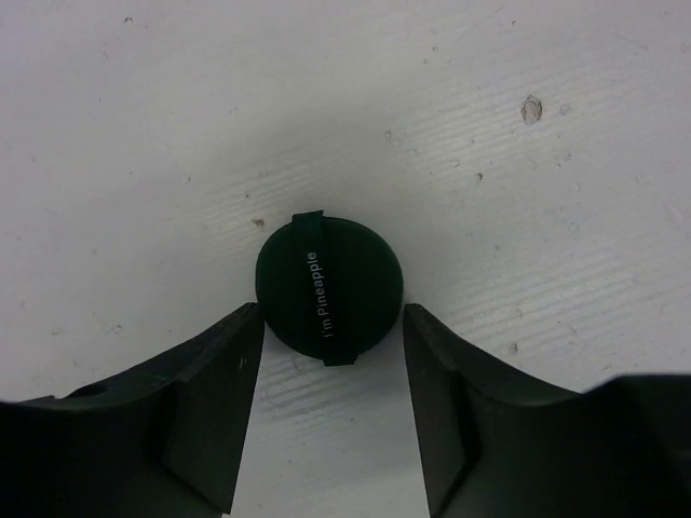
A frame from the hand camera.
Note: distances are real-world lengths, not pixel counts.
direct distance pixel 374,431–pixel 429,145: 4.2 inches
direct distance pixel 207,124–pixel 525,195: 4.3 inches
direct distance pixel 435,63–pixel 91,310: 6.0 inches
